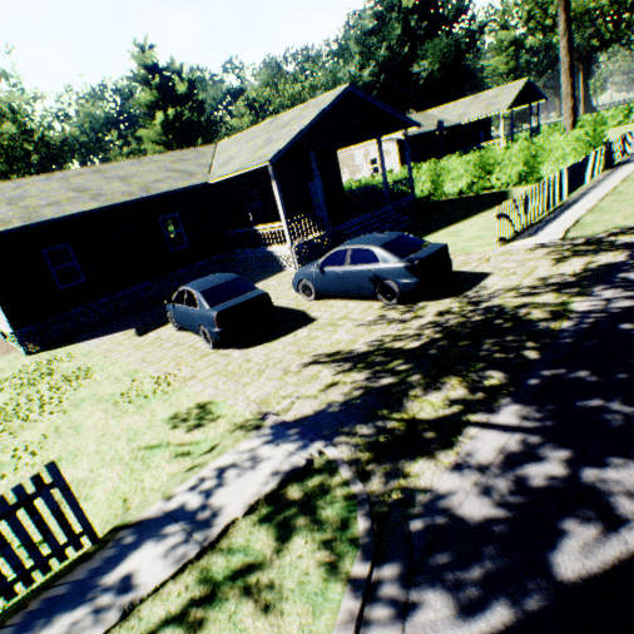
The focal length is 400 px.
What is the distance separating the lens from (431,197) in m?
28.0

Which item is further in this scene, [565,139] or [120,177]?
[565,139]

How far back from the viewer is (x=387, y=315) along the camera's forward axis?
10.2m

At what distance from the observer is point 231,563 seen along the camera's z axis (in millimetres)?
4098

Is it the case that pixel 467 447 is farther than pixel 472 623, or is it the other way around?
pixel 467 447

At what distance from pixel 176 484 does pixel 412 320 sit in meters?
6.26

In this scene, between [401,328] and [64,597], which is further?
[401,328]

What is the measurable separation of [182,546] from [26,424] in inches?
270

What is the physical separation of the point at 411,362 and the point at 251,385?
3.24m

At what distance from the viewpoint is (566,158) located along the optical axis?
22236 millimetres

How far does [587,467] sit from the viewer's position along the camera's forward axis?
450 cm

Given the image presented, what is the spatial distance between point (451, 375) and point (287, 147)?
41.0 feet

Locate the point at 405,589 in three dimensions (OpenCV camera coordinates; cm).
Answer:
(80, 251, 358)

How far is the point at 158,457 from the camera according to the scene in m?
6.42

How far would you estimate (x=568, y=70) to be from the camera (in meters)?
23.0

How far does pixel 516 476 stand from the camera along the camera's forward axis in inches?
180

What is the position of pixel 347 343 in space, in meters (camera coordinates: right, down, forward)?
(0.67, 0.64, 9.08)

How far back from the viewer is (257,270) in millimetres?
19610

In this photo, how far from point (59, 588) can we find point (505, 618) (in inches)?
182

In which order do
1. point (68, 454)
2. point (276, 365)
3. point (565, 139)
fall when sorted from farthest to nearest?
point (565, 139)
point (276, 365)
point (68, 454)

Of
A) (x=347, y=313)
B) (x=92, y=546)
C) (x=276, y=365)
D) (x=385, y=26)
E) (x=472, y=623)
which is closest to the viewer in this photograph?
(x=472, y=623)

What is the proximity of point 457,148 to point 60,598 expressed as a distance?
49.0m

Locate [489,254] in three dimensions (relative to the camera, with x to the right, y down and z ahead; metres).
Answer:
(5.30, -1.87, 12.99)
